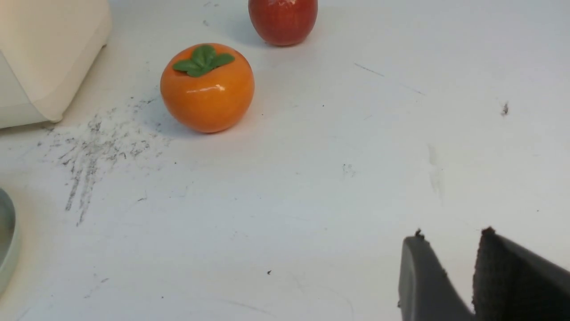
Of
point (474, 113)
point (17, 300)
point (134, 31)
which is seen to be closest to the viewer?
point (17, 300)

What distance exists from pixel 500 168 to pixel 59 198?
1.213 feet

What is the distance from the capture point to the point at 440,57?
0.452 meters

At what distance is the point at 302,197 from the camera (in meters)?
0.329

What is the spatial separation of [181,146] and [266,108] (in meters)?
0.095

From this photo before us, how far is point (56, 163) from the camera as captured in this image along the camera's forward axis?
1.237ft

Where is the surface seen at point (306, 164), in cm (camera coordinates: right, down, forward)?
(1.6, -0.2, 35.7)

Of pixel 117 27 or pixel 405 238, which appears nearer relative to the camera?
pixel 405 238

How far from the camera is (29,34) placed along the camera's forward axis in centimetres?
35.2

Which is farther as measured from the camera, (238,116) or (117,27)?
(117,27)

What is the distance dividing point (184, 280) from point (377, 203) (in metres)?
0.156

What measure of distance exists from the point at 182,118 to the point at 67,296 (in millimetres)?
171

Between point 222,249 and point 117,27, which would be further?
point 117,27

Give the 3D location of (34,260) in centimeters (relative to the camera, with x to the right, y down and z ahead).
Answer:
(-18.8, 7.0, 30.1)

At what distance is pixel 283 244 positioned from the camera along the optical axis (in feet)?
0.977

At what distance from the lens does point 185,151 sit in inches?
14.92

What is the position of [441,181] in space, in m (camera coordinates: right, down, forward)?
(0.125, 0.012, 0.328)

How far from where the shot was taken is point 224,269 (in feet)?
0.939

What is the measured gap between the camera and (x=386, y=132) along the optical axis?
37.7cm

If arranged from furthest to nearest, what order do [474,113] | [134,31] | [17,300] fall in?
1. [134,31]
2. [474,113]
3. [17,300]

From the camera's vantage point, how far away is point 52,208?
0.337 meters

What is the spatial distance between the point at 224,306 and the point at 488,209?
205mm

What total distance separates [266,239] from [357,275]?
72mm
